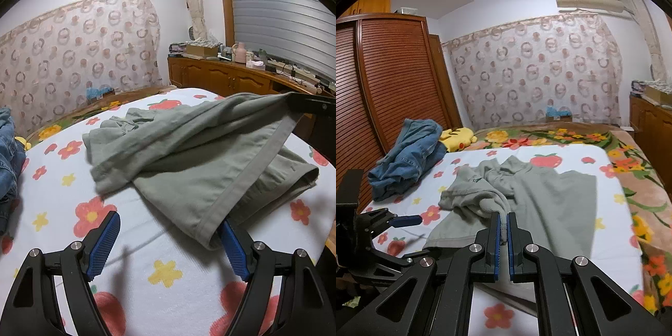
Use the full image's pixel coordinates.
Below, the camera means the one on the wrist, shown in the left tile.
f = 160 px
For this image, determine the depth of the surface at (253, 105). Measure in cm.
Approx. 12.5 cm
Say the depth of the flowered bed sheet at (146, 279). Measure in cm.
Approx. 10.6 cm
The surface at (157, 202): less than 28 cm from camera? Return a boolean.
True
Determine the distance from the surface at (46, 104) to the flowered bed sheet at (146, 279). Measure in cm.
Approx. 209.2 cm
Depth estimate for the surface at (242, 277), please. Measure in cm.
Approx. 5.9 cm
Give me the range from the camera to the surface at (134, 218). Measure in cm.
Approx. 14.9 cm
